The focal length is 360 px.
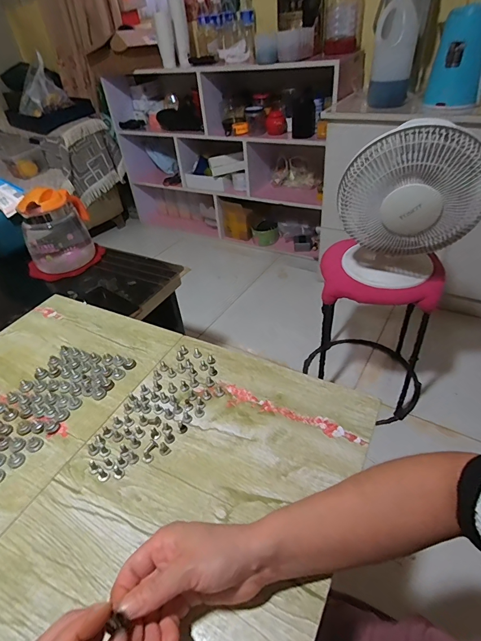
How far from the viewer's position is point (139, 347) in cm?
54.8

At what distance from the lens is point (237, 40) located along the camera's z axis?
1.441 meters

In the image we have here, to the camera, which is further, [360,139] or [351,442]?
[360,139]

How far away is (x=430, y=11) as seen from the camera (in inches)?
43.27

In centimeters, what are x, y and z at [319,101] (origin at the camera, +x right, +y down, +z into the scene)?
(29.6, -82.3, 134.8)

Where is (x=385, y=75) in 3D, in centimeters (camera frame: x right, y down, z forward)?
(44.6, -75.5, 110.6)

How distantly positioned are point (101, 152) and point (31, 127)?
31.9 cm

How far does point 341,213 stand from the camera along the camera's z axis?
0.731 m

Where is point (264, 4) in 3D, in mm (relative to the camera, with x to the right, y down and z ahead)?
(94, -1241, 1409)

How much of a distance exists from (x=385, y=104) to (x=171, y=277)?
3.055 ft

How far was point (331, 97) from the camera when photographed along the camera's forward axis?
4.254 feet

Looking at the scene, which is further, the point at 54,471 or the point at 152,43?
the point at 152,43

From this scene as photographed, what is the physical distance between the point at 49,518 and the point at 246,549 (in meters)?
0.220

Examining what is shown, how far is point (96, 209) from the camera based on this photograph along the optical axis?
1.843 meters

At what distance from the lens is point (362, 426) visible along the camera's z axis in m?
0.424

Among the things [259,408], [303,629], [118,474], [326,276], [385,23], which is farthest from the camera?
[385,23]

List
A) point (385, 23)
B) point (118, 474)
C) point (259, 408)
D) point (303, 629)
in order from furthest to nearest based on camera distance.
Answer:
point (385, 23) → point (259, 408) → point (118, 474) → point (303, 629)

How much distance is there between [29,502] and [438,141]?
0.761 meters

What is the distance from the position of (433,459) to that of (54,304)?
0.622 m

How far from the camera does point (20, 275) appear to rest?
950mm

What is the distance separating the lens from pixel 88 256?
962 mm

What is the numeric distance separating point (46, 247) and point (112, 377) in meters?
0.524

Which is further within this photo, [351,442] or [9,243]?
[9,243]
